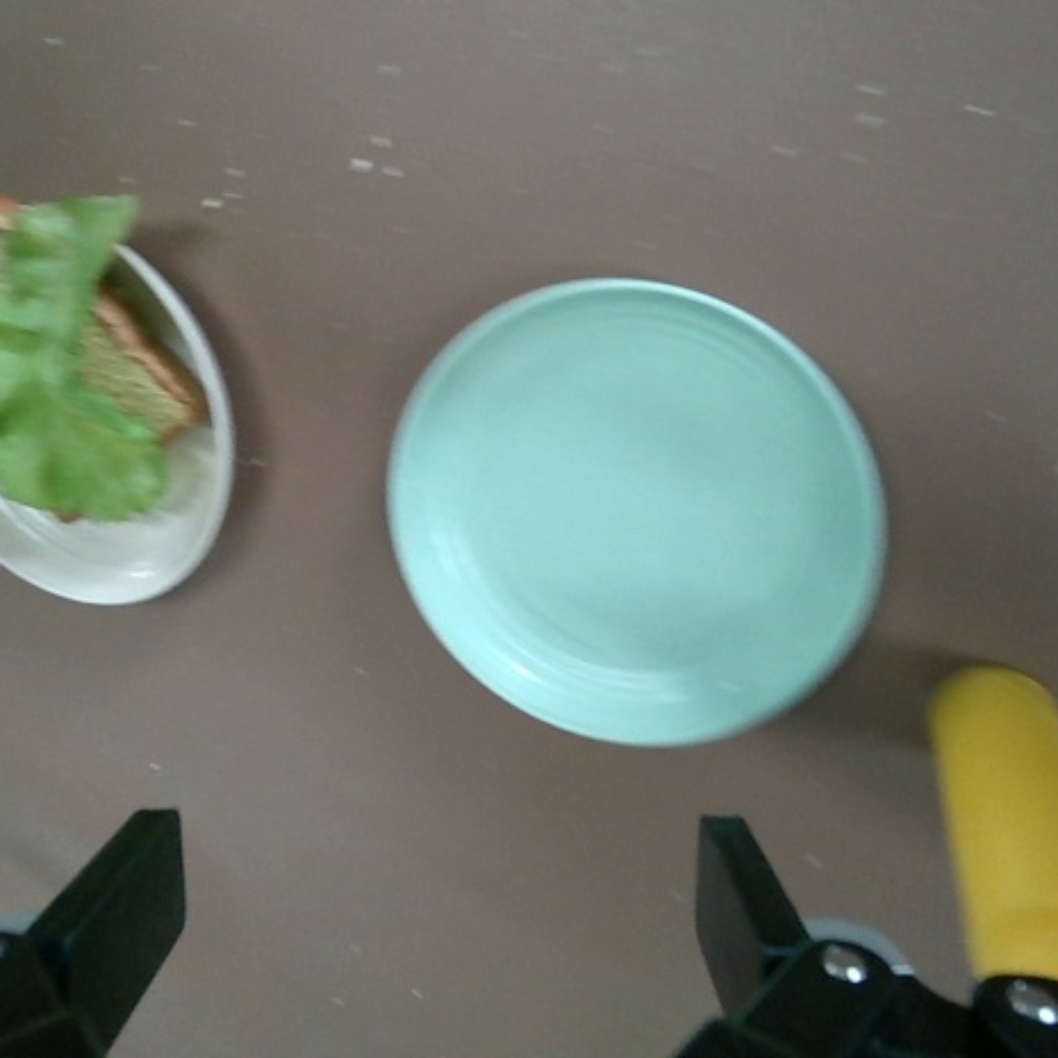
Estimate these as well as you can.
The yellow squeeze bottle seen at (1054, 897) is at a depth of 24.0 centimeters.
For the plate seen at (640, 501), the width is 19.9 centimeters.
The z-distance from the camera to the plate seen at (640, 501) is 37.3 centimeters.
